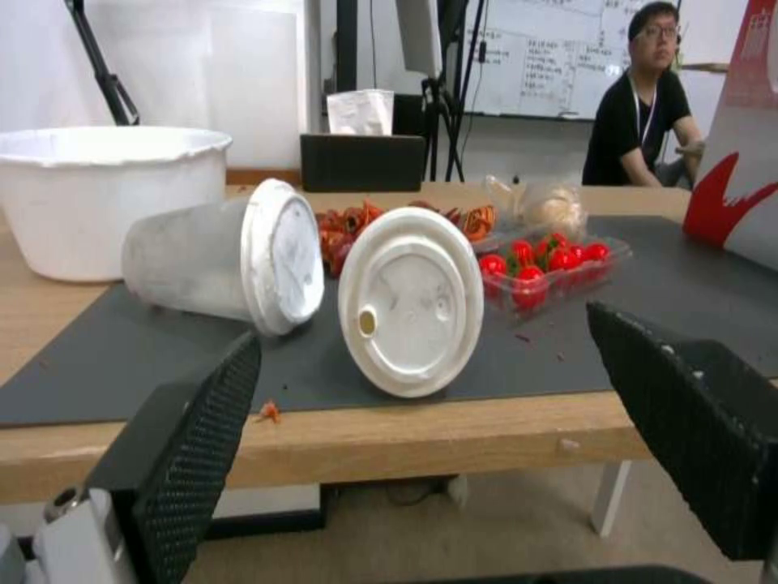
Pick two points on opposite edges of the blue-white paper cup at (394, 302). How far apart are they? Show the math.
Actual size ~ 8.8 cm
Endpoints: (337, 302), (484, 302)
Apparent size = 484 - 337 = 147 px
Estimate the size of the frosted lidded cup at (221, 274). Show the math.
Actual size ~ 15.6 cm
Endpoints: (141, 300), (319, 243)
Apparent size = sqrt((319 - 141)**2 + (300 - 243)**2) = 187 px
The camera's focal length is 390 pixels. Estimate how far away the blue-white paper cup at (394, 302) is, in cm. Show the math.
Depth = focal length * actual size / apparent size = 390 * 8.8 / 147 = 23.3 cm
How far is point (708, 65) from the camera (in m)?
2.62
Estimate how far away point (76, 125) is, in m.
0.74
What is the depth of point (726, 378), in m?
0.07
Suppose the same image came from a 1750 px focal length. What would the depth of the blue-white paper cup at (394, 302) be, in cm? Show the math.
Depth = focal length * actual size / apparent size = 1750 * 8.8 / 147 = 104.8 cm
